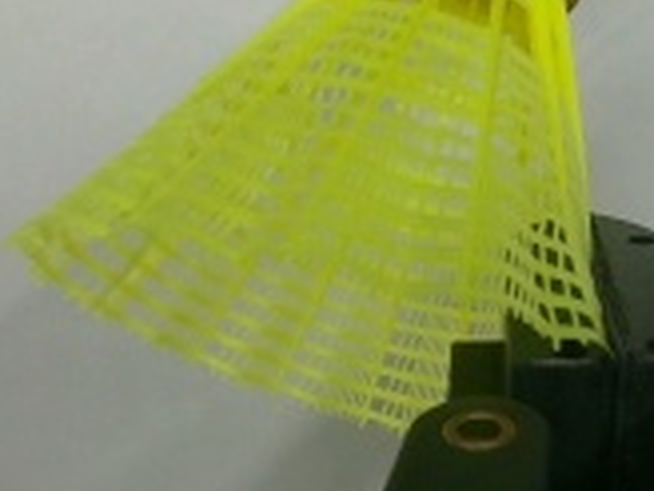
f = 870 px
From the viewpoint of this photo, the yellow shuttle at (372, 185) is 9.3 cm away.
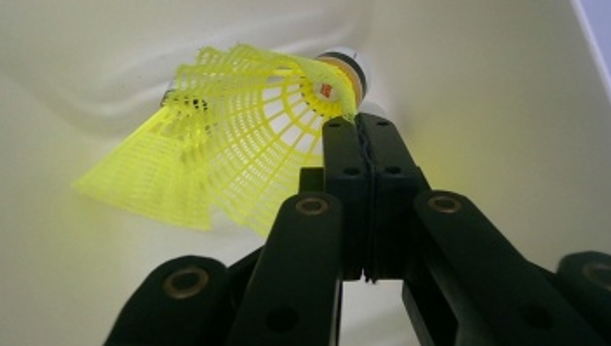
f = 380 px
From the viewpoint of this photo, the spot at pixel (592, 171) is 23.7 cm away.
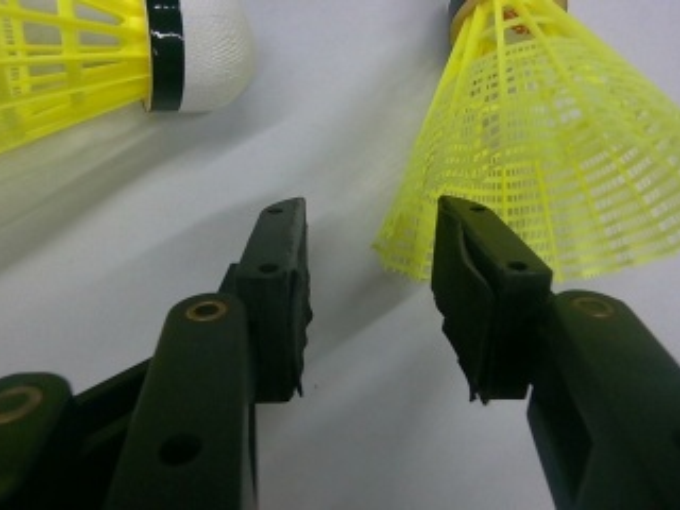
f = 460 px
From the viewpoint of this photo, the yellow shuttlecock at (568, 160) is 10.7 cm away.
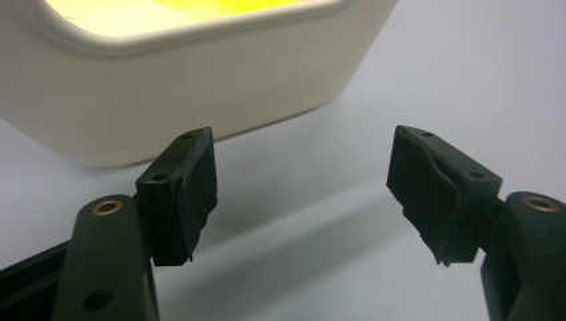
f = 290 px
From the viewpoint of this photo, the tub at (187, 80) is 10.5 cm away.
